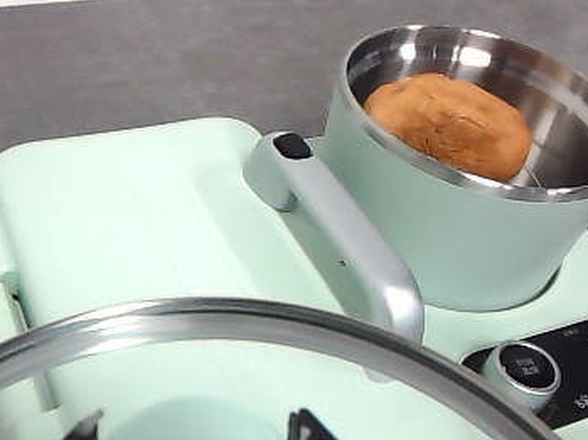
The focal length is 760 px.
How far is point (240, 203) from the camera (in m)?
0.411
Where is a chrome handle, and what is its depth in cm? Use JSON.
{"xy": [342, 231], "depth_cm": 34.9}
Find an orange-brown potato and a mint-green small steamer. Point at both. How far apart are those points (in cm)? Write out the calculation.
Orange-brown potato: pixel (452, 125), depth ≈ 40.5 cm
Mint-green small steamer: pixel (469, 189), depth ≈ 36.1 cm
Offset in the image plane ≈ 3.8 cm
Depth offset = 40.5 - 36.1 = 4.4 cm
Straight-line distance = √(offset in the image plane² + depth offset²) = √(3.8² + 4.4²) = 5.8 cm
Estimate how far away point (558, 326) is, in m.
0.417
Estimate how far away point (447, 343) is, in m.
0.397
